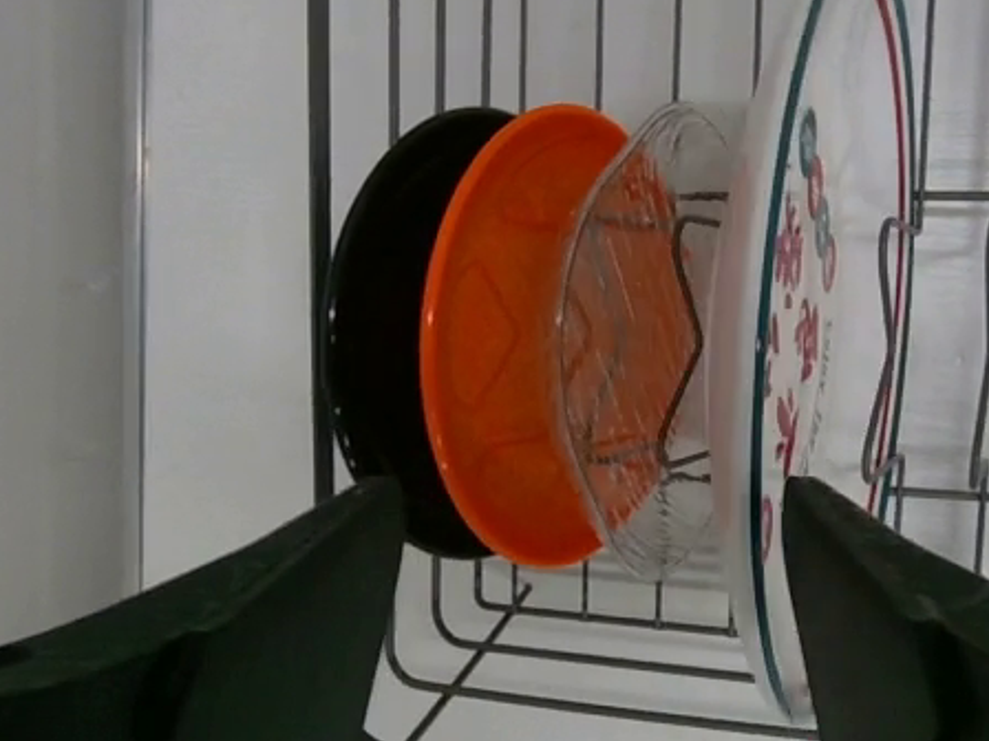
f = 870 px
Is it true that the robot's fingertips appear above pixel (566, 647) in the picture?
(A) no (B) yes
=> B
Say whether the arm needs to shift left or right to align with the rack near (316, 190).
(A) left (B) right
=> A
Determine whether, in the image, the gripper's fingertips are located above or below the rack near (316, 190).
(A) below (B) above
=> A
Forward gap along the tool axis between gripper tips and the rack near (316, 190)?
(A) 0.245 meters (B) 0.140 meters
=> B
